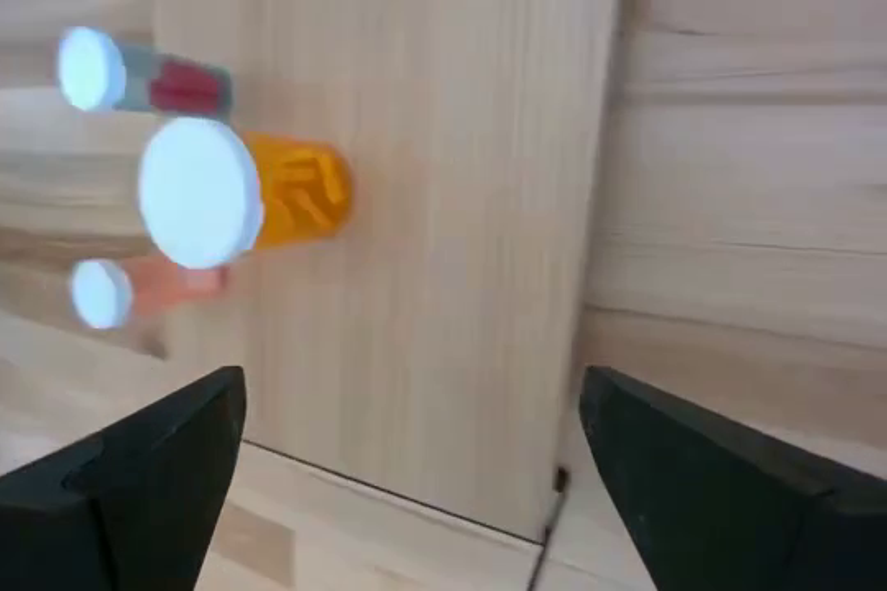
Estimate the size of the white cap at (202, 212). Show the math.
Physical span: about 4.5 cm
Opposite edges: (187, 118), (211, 266)
Span in pixels = sqrt((211 - 187)^2 + (266 - 118)^2) = 150 px
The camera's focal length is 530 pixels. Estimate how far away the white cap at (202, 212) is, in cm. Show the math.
Depth = focal length * physical span / span in pixels = 530 * 4.5 / 150 = 15.9 cm
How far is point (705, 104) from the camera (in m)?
0.187
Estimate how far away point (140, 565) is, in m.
0.068
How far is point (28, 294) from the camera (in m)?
0.433
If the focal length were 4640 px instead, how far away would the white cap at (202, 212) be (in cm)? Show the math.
Depth = focal length * physical span / span in pixels = 4640 * 4.5 / 150 = 139.2 cm
